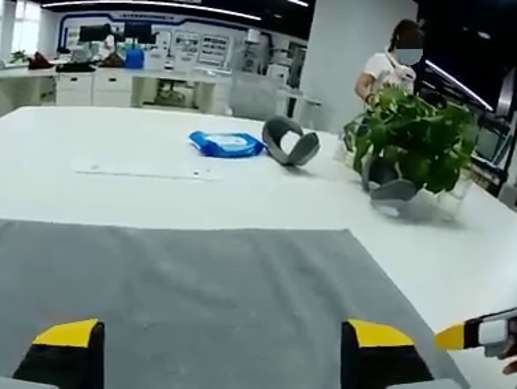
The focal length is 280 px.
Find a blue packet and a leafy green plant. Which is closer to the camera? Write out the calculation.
Blue packet: pixel (215, 145), depth ≈ 66.1 cm
Leafy green plant: pixel (424, 140), depth ≈ 54.1 cm
Compare the depths: 54.1 < 66.1
Closer: leafy green plant
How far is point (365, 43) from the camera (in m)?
2.813
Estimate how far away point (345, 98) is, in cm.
298.4
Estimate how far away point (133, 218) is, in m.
0.386
